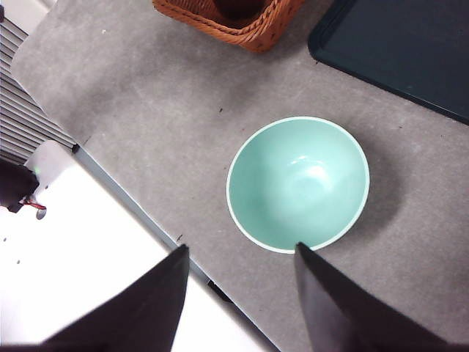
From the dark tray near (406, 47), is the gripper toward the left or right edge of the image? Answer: left
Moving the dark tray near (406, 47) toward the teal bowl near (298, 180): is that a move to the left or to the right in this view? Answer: left
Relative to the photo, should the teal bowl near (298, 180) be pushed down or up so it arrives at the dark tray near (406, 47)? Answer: up
